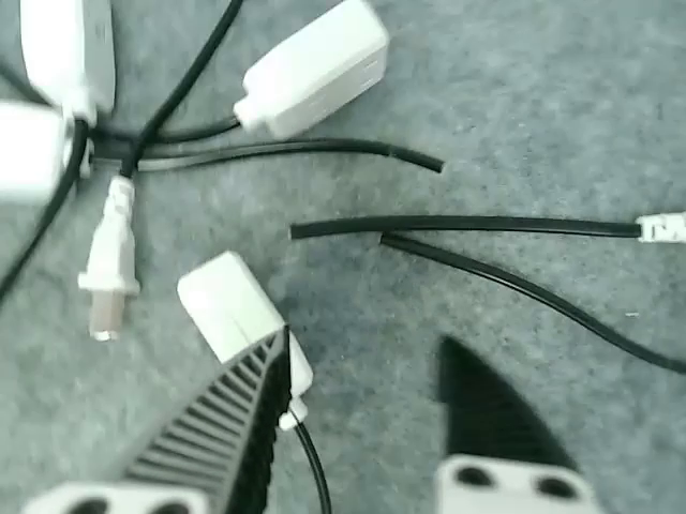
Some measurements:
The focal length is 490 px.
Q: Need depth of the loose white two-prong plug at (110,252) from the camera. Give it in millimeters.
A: It's 143 millimeters away.
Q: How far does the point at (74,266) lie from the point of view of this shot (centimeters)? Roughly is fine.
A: Estimated at 16 centimeters.
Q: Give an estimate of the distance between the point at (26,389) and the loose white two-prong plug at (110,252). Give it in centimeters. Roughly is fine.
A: The distance is about 5 centimeters.
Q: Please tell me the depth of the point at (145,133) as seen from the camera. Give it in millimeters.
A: Maybe 156 millimeters.
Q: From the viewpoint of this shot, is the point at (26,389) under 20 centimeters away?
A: yes
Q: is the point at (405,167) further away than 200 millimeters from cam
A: no
